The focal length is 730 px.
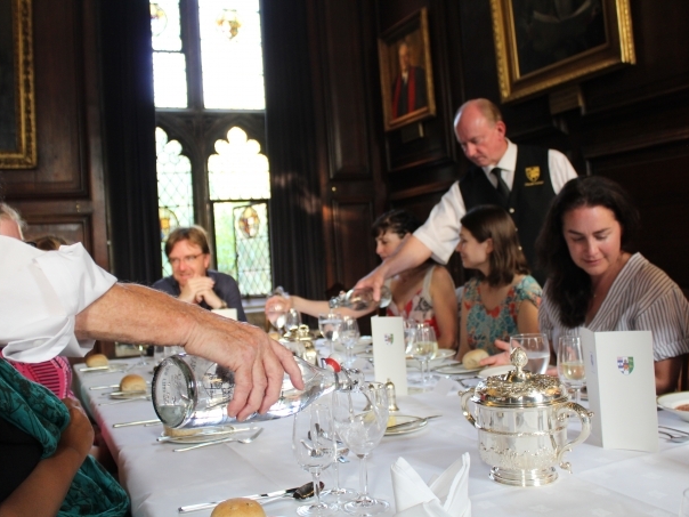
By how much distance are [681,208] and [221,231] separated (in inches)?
186

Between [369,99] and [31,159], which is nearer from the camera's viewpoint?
[31,159]

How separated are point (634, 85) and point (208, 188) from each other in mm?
4558

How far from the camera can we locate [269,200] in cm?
710

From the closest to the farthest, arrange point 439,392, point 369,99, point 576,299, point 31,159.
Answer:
point 439,392 → point 576,299 → point 31,159 → point 369,99

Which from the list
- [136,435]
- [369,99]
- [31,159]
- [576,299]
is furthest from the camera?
[369,99]

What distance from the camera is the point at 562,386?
130 cm

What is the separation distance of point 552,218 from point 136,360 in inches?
85.4

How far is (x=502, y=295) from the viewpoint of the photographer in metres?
3.21

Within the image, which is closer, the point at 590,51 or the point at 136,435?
the point at 136,435

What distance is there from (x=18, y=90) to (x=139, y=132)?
1006 mm

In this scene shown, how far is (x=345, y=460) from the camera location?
1459mm

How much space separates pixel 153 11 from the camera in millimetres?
7393

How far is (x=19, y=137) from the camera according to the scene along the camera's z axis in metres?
5.69

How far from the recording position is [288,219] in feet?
22.3

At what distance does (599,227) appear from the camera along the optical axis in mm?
2366

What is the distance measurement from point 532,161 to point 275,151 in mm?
3305

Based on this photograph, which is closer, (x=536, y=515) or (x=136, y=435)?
(x=536, y=515)

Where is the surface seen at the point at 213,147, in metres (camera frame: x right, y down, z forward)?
(-1.35, -1.15, 7.53)

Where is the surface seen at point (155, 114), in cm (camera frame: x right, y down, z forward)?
(-174, -133, 671)

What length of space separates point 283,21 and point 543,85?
9.82ft

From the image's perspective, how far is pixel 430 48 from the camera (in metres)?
5.90

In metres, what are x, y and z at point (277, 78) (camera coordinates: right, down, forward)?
(-0.62, -1.67, 6.74)
